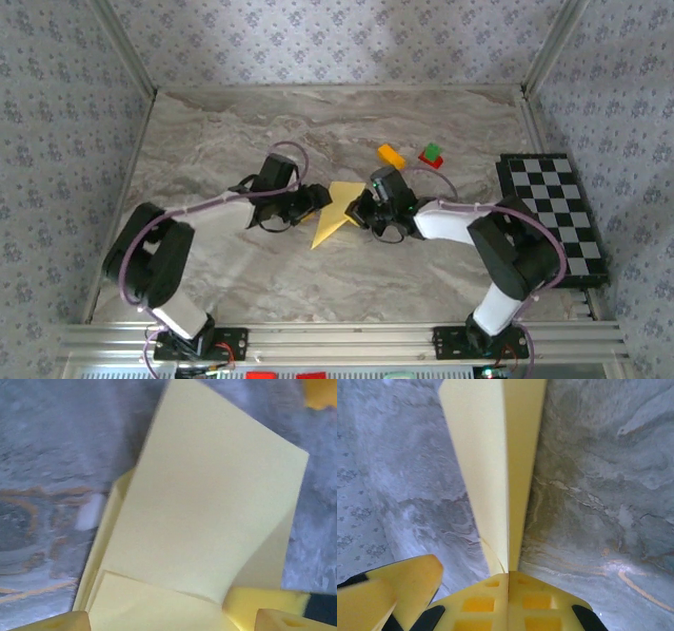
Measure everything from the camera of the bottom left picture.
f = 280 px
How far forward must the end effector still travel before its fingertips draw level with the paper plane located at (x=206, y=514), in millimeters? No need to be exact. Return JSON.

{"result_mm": 65}

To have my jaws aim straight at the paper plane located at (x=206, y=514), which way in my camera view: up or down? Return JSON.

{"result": "up"}

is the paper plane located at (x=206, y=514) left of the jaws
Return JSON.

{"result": false}

